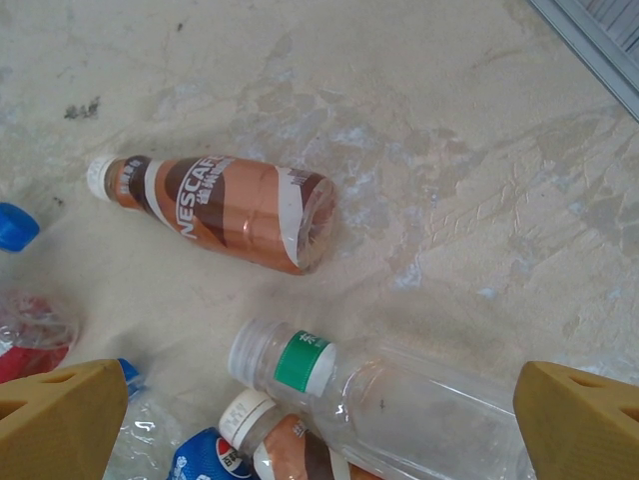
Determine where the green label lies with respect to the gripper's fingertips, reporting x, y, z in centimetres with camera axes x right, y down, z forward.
-1.0, 2.9, 10.8

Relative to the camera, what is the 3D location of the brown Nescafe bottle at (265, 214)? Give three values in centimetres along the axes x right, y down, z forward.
-2.6, -1.2, 19.9

